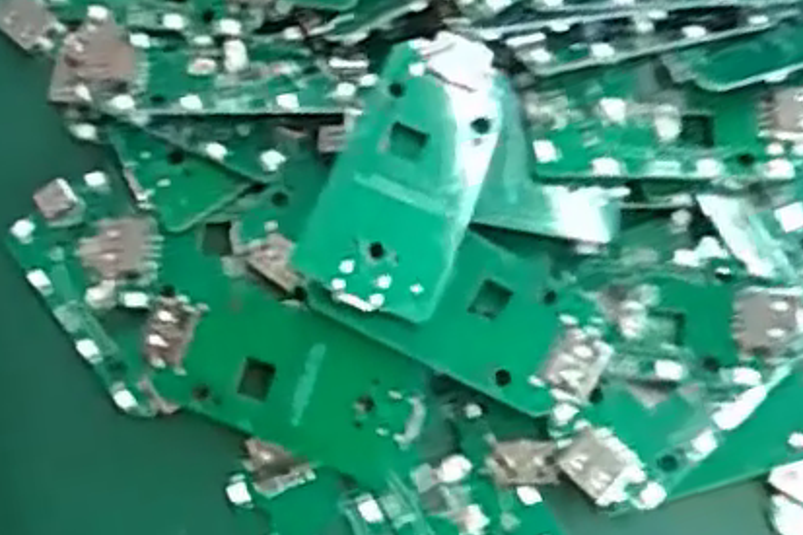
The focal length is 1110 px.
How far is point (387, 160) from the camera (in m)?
0.240
